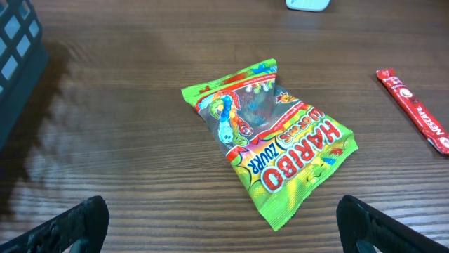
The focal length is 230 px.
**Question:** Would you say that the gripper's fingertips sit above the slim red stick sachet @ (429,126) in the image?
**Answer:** no

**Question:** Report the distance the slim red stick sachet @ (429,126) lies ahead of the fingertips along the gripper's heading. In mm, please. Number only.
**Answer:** 204

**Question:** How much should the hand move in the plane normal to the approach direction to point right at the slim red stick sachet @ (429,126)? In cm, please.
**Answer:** 27.7 to the right, 6.2 down

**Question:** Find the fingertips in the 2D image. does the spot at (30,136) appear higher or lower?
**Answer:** higher

